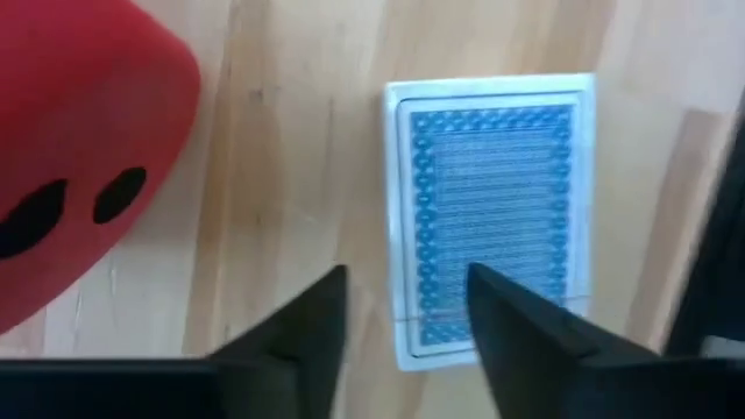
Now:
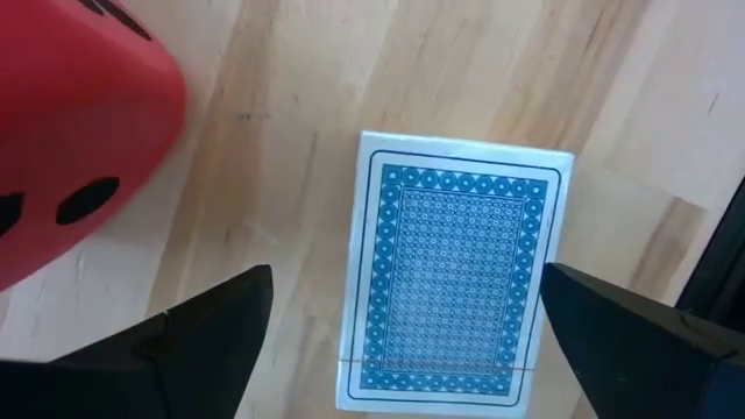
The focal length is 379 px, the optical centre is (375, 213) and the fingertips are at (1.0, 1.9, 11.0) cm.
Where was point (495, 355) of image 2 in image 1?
[546, 288]
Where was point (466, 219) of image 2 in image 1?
[499, 156]
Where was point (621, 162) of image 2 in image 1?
[634, 77]
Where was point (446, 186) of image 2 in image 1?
[475, 126]
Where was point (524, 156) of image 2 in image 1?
[546, 83]
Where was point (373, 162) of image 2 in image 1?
[399, 112]
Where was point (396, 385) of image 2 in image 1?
[456, 336]
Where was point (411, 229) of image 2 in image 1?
[447, 174]
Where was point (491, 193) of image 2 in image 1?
[519, 126]
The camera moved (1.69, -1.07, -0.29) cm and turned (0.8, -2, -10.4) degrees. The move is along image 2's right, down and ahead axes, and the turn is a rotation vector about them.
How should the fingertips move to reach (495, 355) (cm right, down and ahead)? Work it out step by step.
Match in image 1: (546, 288)
Lens distortion: small
With the camera's turn undone = (546, 288) rotated by (-0.8, 2, 10.4) degrees = (545, 326)
Parallax in x = 545 - 495 = 50 px
Pixels from centre = 545 - 375 = 170 px
Depth = (focal length * move right - pixels from centre * move ahead) / parallax = (379 * 1.69 - 170 * (-0.29)) / 50 = (640.51 - (-49.3)) / 50 = 689.81 / 50 = 13.8 cm
Right of the camera = (x - centre x) * depth / focal length = (495 - 375) * 13.8 / 379 = 4.4 cm
Down from the camera = (y - centre y) * depth / focal length = (355 - 213) * 13.8 / 379 = 5.2 cm
From the fingertips = (right, down, depth) - fingertips = (4.4, 5.2, 13.8) - (1.0, 1.9, 11.0) = (3.4, 3.3, 2.8) cm
Between the fingers? no
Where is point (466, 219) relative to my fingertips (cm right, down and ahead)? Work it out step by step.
Match in image 1: (499, 156)
Lens distortion: small
With the camera's turn undone = (499, 156) rotated by (-0.8, 2, 10.4) degrees = (521, 185)
Parallax in x = 521 - 466 = 55 px
Pixels from centre = 521 - 375 = 146 px
Depth = (focal length * move right - pixels from centre * move ahead) / parallax = (379 * 1.69 - 146 * (-0.29)) / 55 = (640.51 - (-42.34)) / 55 = 682.85 / 55 = 12.4 cm
Right of the camera = (x - centre x) * depth / focal length = (466 - 375) * 12.4 / 379 = 3.0 cm
Down from the camera = (y - centre y) * depth / focal length = (219 - 213) * 12.4 / 379 = 0.2 cm
From the fingertips = (right, down, depth) - fingertips = (3.0, 0.2, 12.4) - (1.0, 1.9, 11.0) = (2.0, -1.7, 1.4) cm
Between the fingers? no
